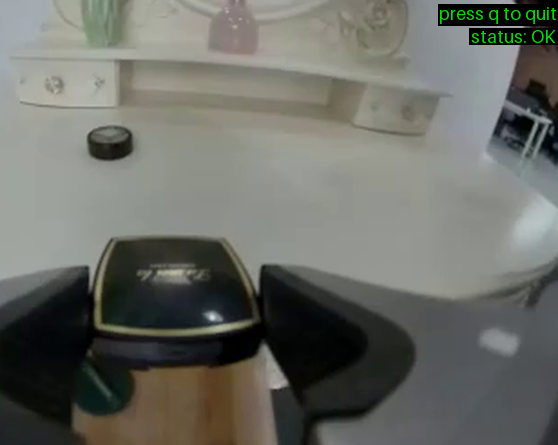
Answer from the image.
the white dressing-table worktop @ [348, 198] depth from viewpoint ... 11.5 inches
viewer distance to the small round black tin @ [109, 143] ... 8.7 inches
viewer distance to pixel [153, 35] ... 13.6 inches
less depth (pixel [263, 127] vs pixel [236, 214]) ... pixel [236, 214]
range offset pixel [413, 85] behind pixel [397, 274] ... 7.4 inches
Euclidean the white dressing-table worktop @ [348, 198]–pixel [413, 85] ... 10.6 inches
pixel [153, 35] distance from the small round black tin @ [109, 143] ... 10.6 inches
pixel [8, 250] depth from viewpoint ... 5.0 inches
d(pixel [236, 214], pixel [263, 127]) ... 7.7 inches
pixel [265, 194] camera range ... 10.2 inches
